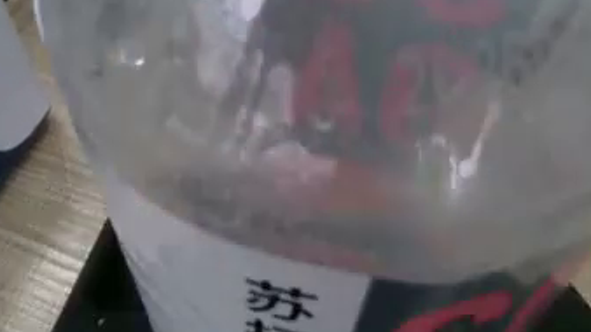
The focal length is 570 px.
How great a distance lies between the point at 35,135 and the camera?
205 millimetres

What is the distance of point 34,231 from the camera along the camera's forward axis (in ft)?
0.600

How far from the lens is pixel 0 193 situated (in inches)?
7.57

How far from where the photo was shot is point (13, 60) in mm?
180
